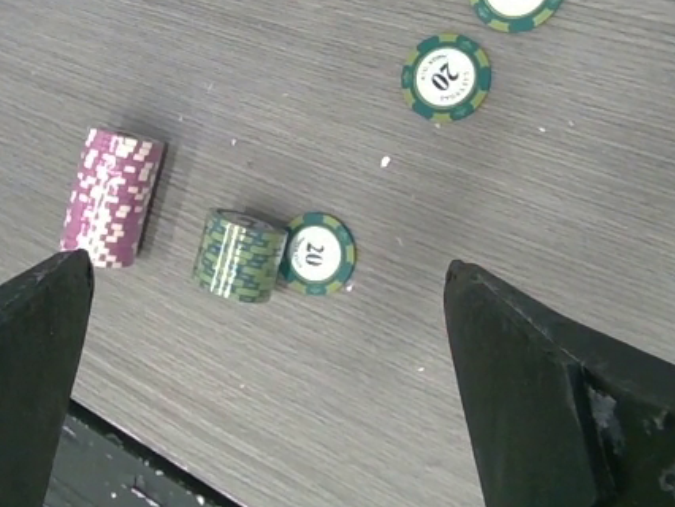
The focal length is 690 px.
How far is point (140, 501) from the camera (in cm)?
37.5
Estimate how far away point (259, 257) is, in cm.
31.3
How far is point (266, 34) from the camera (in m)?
0.348
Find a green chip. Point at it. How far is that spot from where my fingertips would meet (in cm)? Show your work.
Where the fingertips would meet: at (262, 275), depth ≈ 14.9 cm
Green chip: at (447, 72), depth ≈ 30.9 cm
Forward = object depth − fingertip depth = 30.9 − 14.9 = 16.0 cm
Right of the fingertips ≈ 8.0 cm
Down from the fingertips ≈ -7.3 cm
Total distance = √(forward² + right² + down²) = √(16.0² + 8.0² + (-7.3)²) = 19.3 cm
